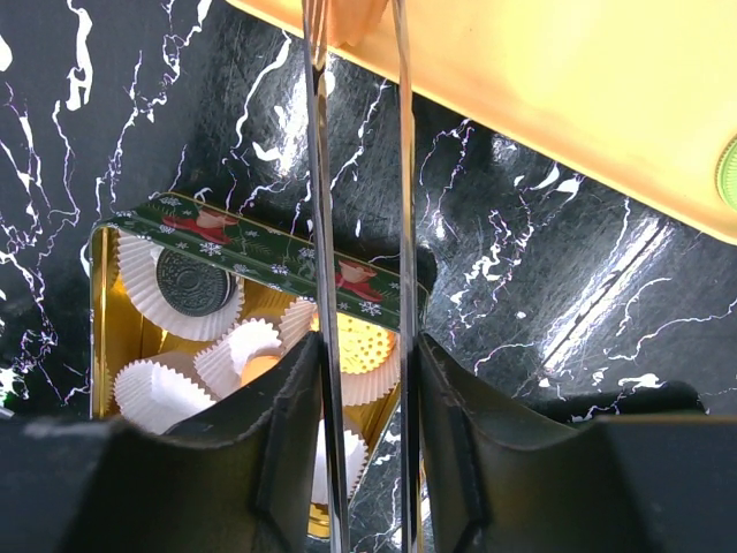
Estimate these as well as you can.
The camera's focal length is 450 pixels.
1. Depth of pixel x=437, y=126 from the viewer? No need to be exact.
Approx. 215 mm
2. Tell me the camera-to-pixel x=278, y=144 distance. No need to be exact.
Approx. 233 mm
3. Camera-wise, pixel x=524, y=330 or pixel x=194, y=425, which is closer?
Pixel x=194, y=425
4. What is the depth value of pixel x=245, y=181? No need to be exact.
Approx. 245 mm
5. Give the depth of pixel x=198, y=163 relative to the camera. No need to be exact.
Approx. 245 mm
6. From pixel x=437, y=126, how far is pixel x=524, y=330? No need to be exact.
Approx. 122 mm
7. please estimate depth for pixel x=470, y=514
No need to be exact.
Approx. 60 mm
